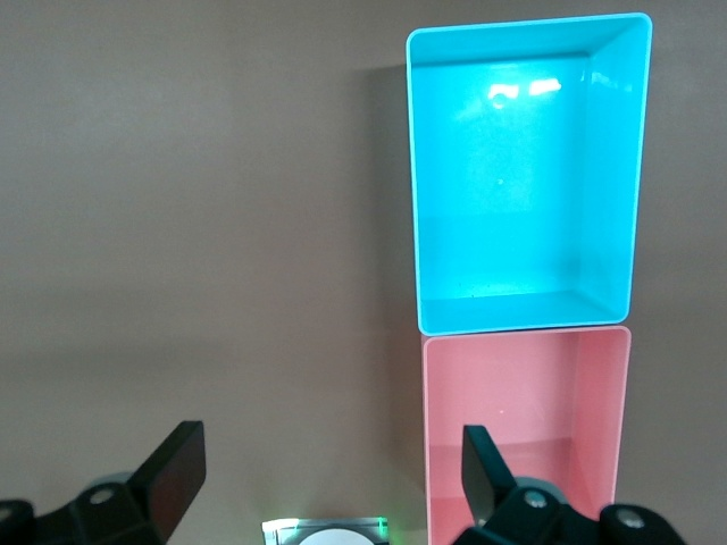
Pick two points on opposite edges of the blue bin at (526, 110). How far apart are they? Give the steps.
Physical size ≈ 25.1 cm
Edge pixels: (413, 180), (640, 170)
Size in the image = sqrt((640 - 413)^2 + (180 - 170)^2) = 227 px
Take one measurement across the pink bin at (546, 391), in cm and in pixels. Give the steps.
Physical size ≈ 25.8 cm
Edge pixels: (425, 438), (620, 432)
Size in the image = sqrt((620 - 425)^2 + (438 - 432)^2) = 195 px
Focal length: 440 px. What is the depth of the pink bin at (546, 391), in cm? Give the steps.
Distance = focal length * physical size / size in the image = 440 * 25.8 / 195 = 58.2 cm
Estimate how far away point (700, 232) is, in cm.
57.8
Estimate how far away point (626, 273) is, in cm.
49.2
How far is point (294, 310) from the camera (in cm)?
60.2
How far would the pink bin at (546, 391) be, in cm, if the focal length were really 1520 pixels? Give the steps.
Distance = focal length * physical size / size in the image = 1520 * 25.8 / 195 = 201.1 cm
